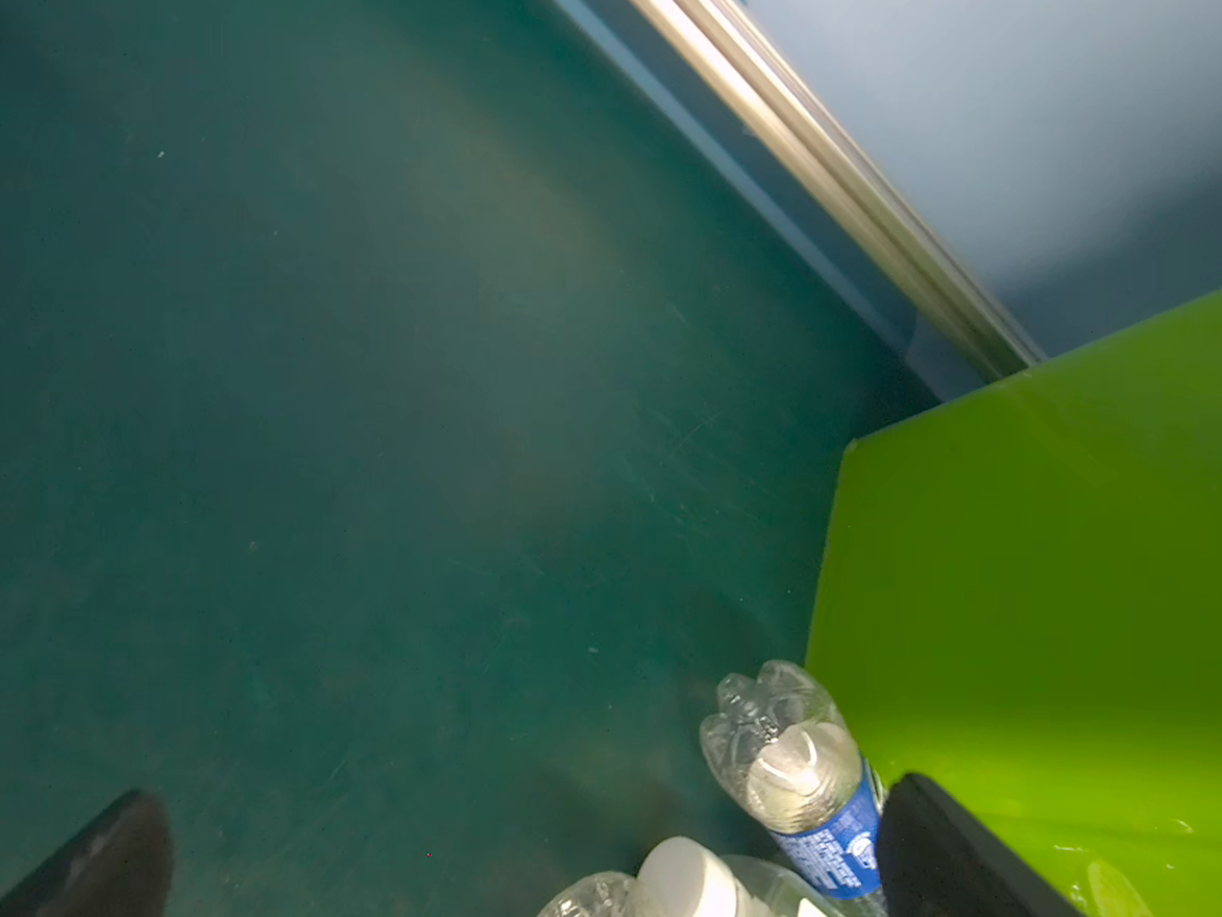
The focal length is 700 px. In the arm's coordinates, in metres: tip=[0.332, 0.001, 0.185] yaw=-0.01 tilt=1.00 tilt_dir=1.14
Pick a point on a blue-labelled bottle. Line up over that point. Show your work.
Blue-labelled bottle: at (799, 775)
Going straight down, the gripper lands at: (221, 765)
Gap right in the picture ≈ 0.223 m
Gap up in the picture ≈ -0.009 m
Picture right, in the arm's axes = (cos(yaw), sin(yaw)) = (cos(-0.01), sin(-0.01)) = (1.000, -0.010)
Picture up, in the arm's axes = (-sin(yaw), cos(yaw)) = (0.010, 1.000)
Move = gap right · picture right + gap up · picture up = 0.223 · (1.000, -0.010) + (-0.009) · (0.010, 1.000) = (0.223, -0.011) m
Goal = tip + move = (0.332, 0.001) + (0.223, -0.011) = (0.555, -0.010) m
Distance to move = √(0.223² + (-0.011)²) = 0.223 m
Lined up before the move (within 0.02 m)? 0.223 ≥ 0.02, so no
